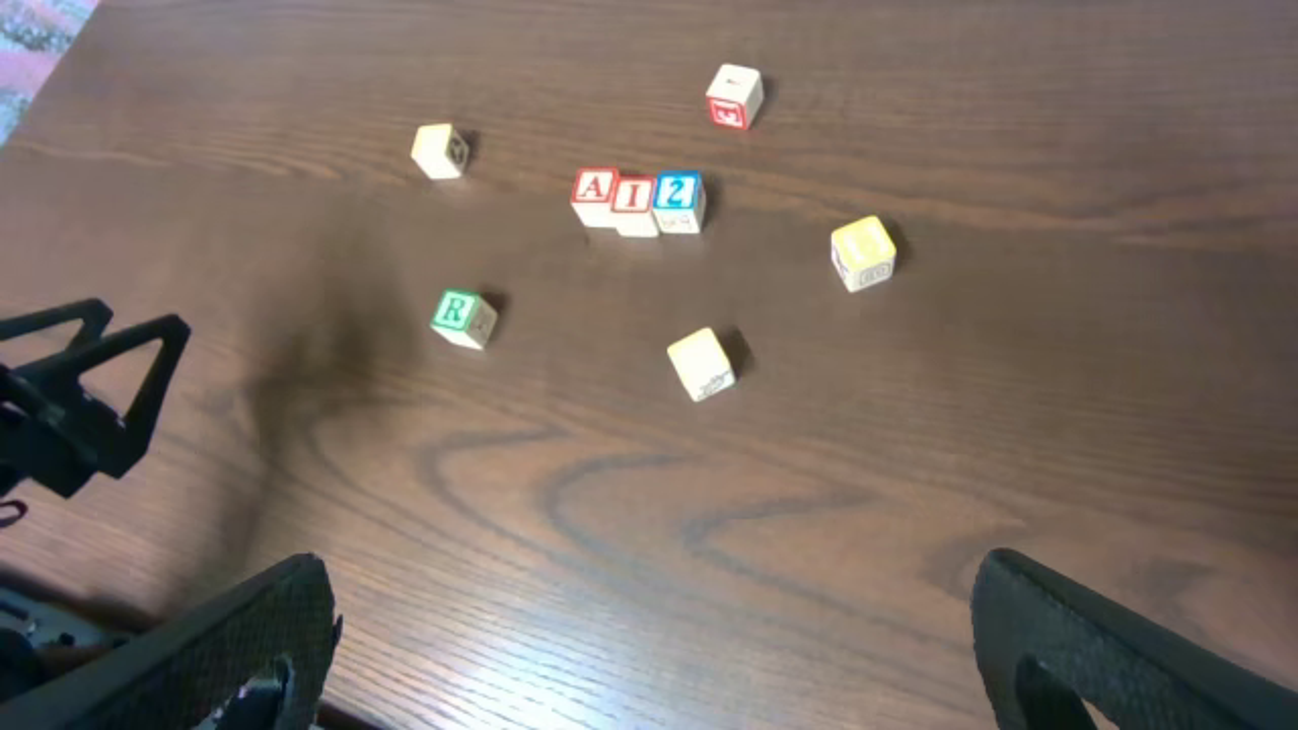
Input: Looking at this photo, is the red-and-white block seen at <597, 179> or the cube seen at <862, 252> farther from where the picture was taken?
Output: The red-and-white block
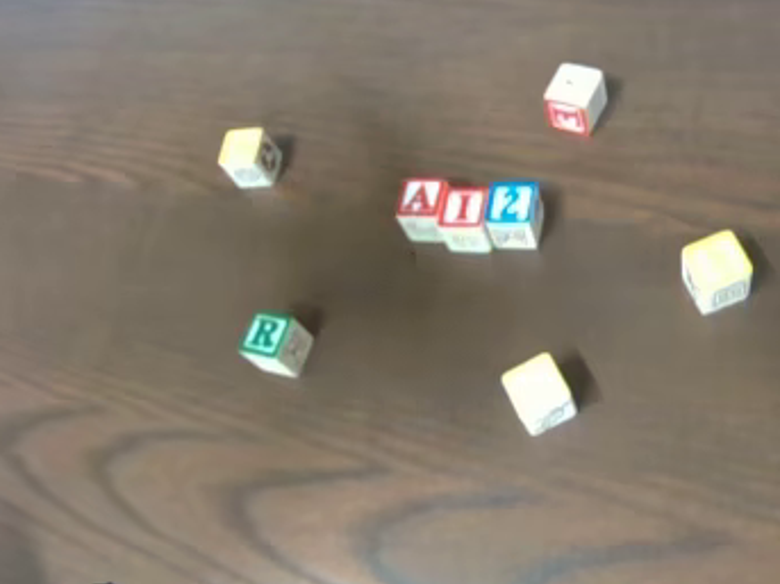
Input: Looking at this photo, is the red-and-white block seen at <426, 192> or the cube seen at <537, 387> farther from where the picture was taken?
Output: The red-and-white block
